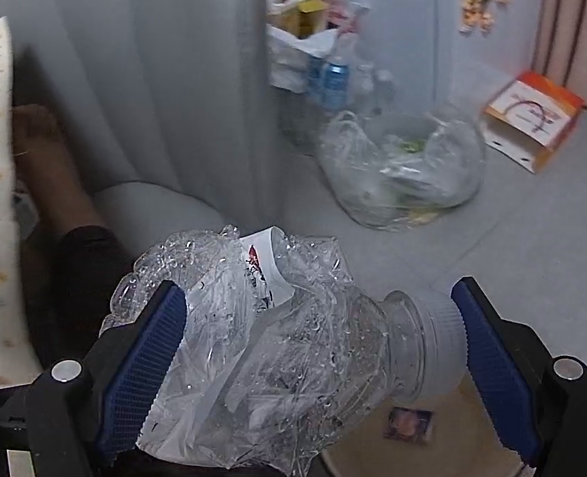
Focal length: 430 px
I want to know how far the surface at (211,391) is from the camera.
119 millimetres.
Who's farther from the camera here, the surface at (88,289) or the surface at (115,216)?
The surface at (115,216).
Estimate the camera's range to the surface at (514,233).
920 millimetres.
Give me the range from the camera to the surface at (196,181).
541 millimetres.
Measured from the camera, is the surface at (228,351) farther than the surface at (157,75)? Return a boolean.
False
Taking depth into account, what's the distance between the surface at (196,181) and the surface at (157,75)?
149 millimetres.
